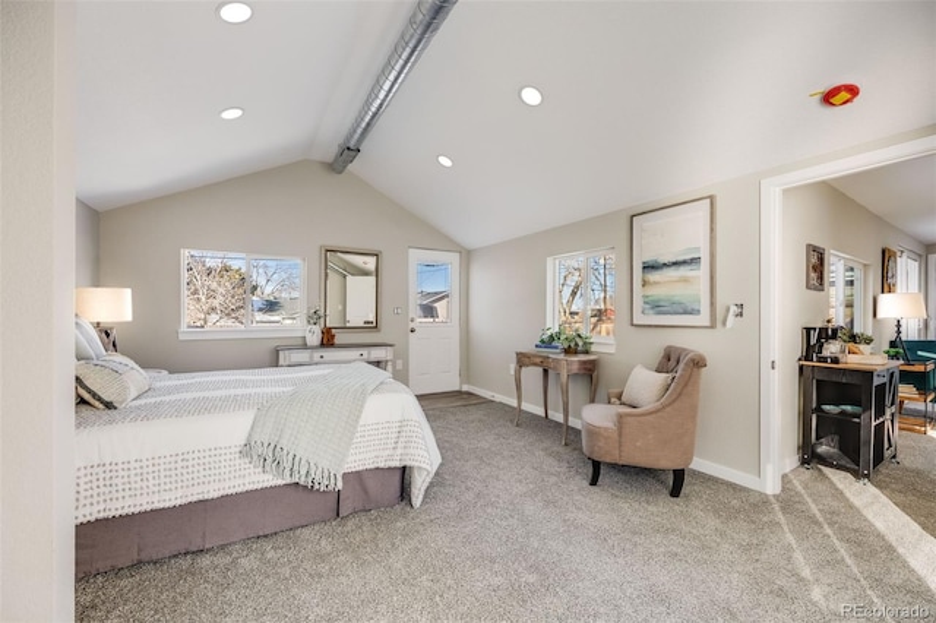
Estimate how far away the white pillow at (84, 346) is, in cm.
232.5
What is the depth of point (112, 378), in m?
1.99
